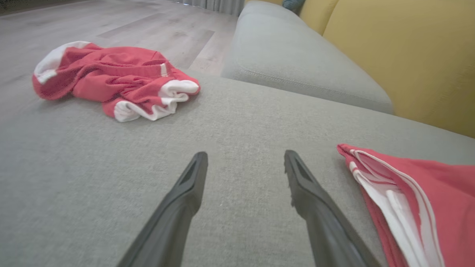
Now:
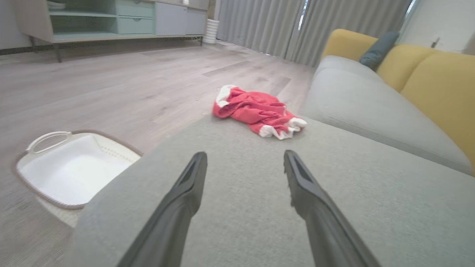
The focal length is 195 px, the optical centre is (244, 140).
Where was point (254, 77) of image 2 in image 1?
[169, 33]
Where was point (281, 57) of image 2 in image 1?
[202, 7]
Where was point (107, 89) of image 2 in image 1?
out of view
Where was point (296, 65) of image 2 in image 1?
[220, 15]
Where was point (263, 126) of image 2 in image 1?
[117, 103]
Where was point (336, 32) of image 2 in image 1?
out of view
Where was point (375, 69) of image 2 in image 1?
[298, 12]
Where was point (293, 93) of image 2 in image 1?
[218, 47]
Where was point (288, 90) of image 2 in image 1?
[212, 45]
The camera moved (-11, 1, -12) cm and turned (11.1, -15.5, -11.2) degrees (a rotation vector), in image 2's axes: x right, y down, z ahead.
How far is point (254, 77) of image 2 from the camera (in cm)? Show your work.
In image 1: (169, 33)
Lens distortion: small
With the camera's turn undone = (169, 33) rotated by (-11.1, 15.5, 11.2) degrees = (244, 76)
Shift in x = 244 - 254 = -10 px
Pixels from centre = 244 - 244 = 0 px
Depth = (focal length * move right - pixels from centre * move ahead) / shift = (195 * (-11) - 0 * (-12)) / (-10) = (-2145 - 0) / (-10) = -2145 / (-10) = 214.5 cm
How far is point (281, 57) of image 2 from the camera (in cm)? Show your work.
In image 1: (202, 7)
Lens distortion: small
With the camera's turn undone = (202, 7) rotated by (-11.1, 15.5, 11.2) degrees = (277, 57)
Shift in x = 277 - 281 = -4 px, too small to triangulate
Estimated depth ~ 372.1 cm
